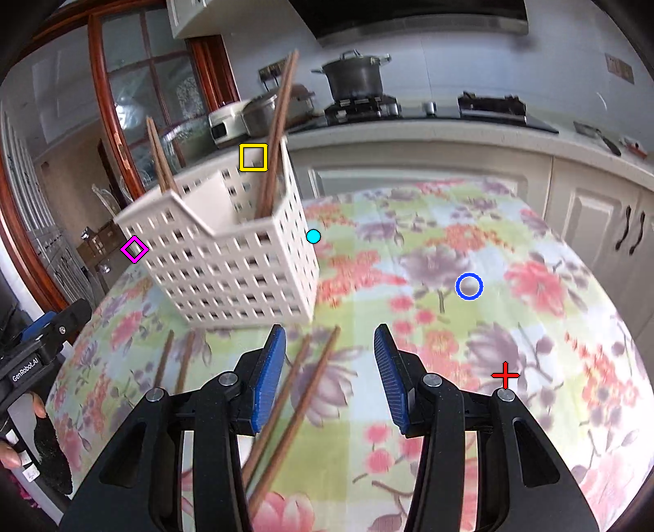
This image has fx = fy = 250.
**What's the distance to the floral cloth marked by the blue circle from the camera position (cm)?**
21.6

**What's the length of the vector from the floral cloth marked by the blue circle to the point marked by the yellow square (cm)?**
23.5

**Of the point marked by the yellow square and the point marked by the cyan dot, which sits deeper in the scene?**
point marked by the cyan dot

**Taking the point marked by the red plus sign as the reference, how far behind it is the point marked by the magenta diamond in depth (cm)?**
3.7

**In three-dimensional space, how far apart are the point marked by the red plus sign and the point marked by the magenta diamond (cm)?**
32.1

